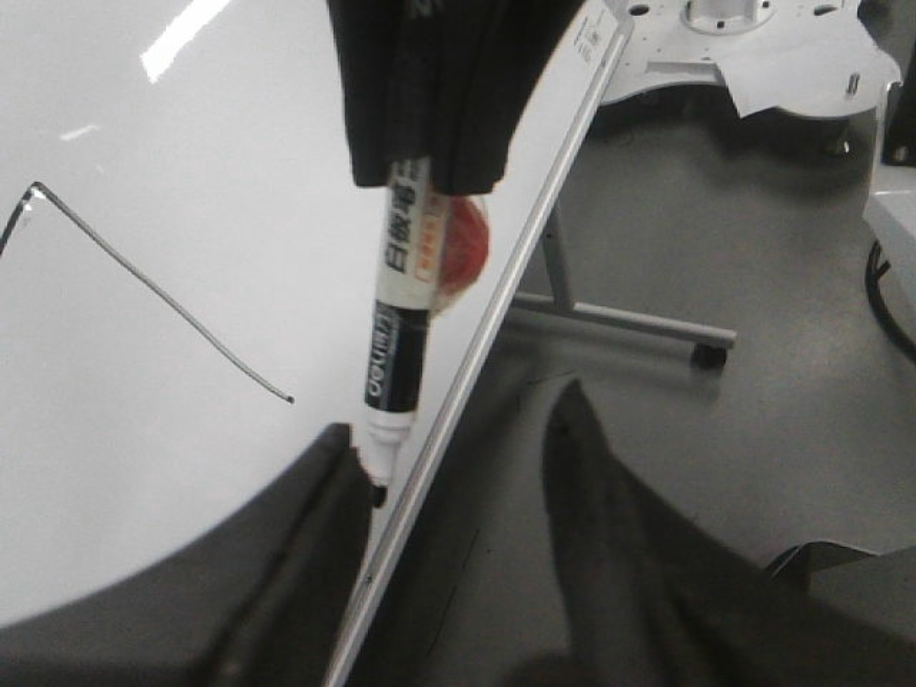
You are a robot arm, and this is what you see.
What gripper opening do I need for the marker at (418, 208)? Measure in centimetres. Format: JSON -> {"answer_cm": 1.3}
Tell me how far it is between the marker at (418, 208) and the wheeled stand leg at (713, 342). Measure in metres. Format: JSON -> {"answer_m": 1.234}
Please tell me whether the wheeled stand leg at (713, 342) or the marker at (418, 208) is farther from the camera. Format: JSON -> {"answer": "wheeled stand leg"}
